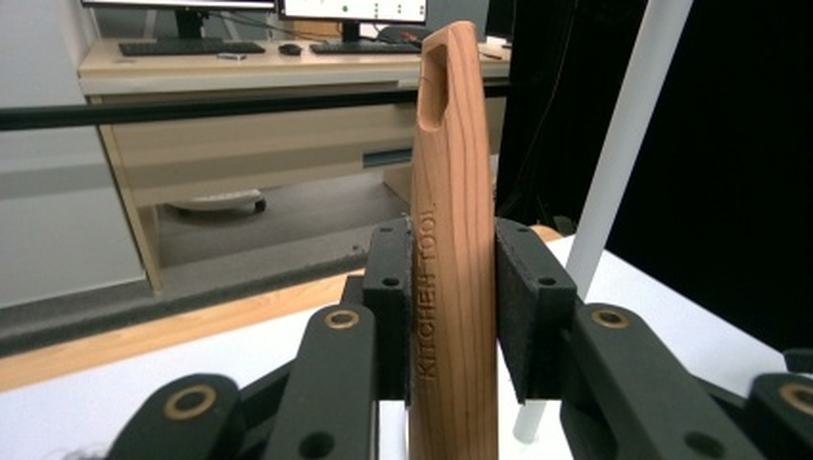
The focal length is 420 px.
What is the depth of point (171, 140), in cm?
124.9
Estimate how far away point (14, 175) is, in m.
1.093
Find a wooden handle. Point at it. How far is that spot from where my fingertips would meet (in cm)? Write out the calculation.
Where the fingertips would meet: at (442, 257), depth ≈ 11.4 cm
Wooden handle: at (453, 409), depth ≈ 9.0 cm
Forward = object depth - fingertip depth = 9.0 - 11.4 = -2.4 cm
Right of the fingertips ≈ 0.1 cm
Down from the fingertips ≈ 3.1 cm
Straight-line distance = sqrt(forward^2 + right^2 + down^2) = sqrt((-2.4)^2 + 0.1^2 + 3.1^2) = 3.9 cm
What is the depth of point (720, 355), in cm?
47.0
